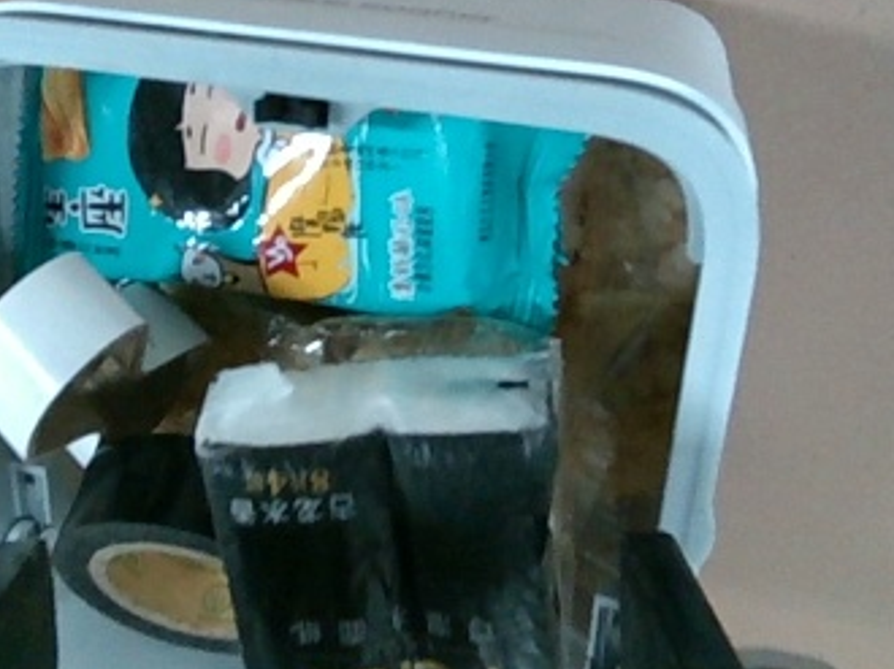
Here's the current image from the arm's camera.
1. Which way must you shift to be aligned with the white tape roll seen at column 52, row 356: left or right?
left
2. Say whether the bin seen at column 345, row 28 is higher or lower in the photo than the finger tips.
higher
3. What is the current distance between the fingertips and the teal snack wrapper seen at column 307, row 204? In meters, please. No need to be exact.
around 0.06 m
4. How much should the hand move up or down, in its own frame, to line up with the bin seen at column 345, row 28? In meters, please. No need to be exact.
up by 0.08 m
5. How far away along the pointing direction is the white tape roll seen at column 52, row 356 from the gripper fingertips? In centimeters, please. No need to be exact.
around 2 cm
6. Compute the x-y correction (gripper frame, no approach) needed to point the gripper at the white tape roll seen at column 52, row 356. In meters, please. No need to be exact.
left by 0.05 m and up by 0.03 m
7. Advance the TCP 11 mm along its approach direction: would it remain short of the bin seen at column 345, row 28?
yes
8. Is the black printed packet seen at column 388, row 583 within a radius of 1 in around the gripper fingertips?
yes
